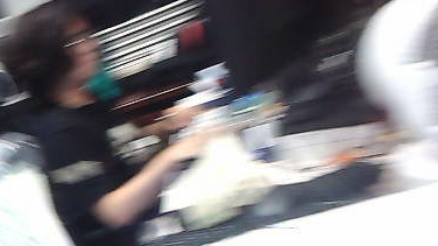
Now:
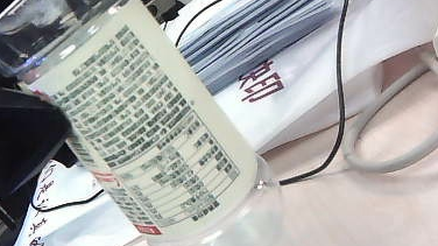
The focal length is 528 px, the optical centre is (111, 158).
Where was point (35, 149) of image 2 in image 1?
moved
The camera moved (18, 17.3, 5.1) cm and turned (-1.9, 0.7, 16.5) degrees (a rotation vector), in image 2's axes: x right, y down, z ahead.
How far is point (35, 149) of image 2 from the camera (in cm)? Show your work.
In image 1: it moved, so can't triangulate
Estimated depth ~ 22.4 cm
